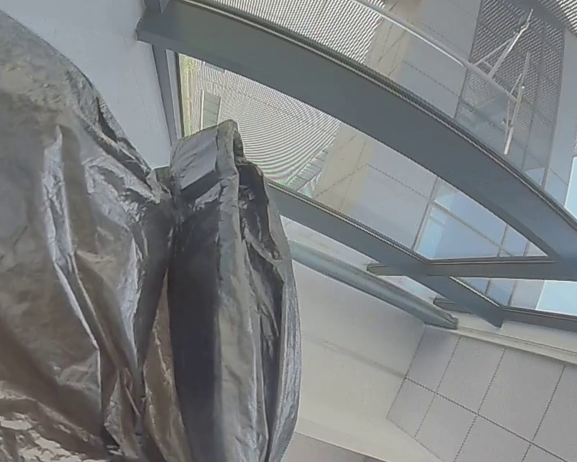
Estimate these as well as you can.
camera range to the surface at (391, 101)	1.201m.
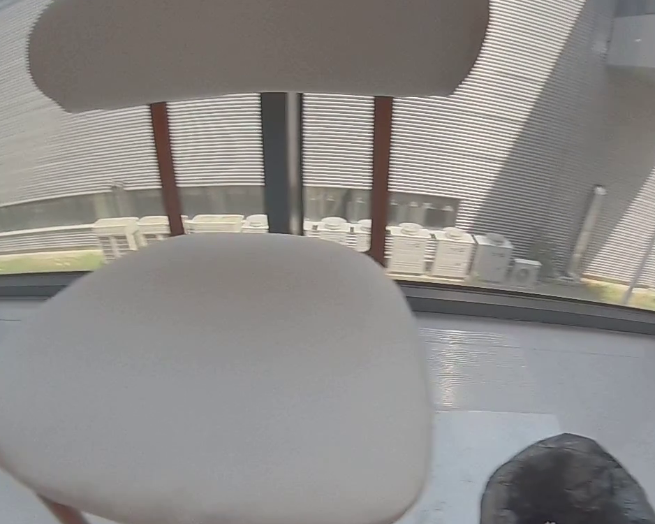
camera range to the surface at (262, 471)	0.177m.
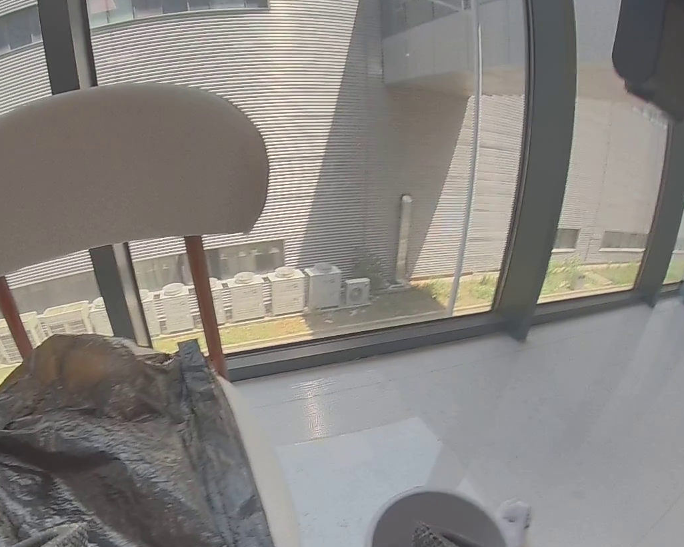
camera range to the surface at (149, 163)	0.317m.
